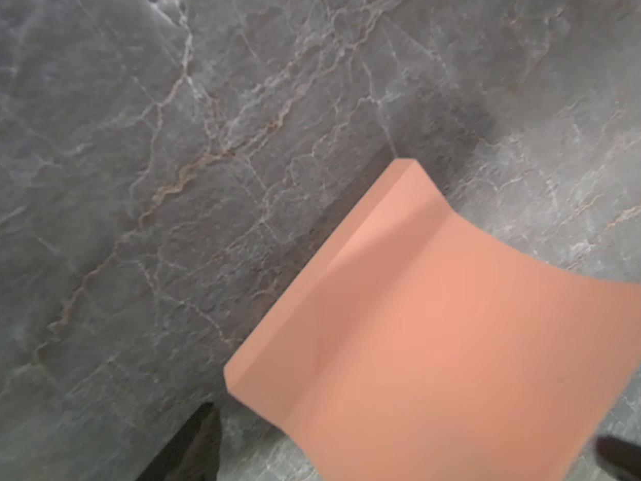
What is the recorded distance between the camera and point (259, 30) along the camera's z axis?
0.283 ft

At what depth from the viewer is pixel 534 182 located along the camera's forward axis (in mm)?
128

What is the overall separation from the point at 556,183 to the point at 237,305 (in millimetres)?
125

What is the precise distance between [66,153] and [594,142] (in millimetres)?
178

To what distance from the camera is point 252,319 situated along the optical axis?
0.319 ft

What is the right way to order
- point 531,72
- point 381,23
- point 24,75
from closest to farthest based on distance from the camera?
1. point 24,75
2. point 381,23
3. point 531,72

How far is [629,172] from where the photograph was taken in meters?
0.147

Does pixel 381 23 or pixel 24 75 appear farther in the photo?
pixel 381 23

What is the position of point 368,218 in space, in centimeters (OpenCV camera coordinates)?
(1.4, -0.6, 10.1)

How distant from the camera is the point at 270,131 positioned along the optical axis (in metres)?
0.091

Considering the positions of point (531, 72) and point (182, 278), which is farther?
point (531, 72)

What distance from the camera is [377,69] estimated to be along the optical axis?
3.91 inches

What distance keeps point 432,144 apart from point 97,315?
0.104 meters

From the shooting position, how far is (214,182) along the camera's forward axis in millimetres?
88

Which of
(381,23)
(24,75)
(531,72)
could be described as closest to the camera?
(24,75)

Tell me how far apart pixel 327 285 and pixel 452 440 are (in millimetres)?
45

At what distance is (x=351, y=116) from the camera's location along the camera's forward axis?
0.099 metres

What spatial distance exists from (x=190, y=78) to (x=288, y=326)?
0.215 feet

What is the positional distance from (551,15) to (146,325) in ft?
0.527

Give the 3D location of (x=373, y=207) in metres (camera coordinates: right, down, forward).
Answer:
(0.016, -0.009, 0.102)

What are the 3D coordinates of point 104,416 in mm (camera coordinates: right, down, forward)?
(-54, 41, 87)

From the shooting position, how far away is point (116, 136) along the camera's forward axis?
79 millimetres
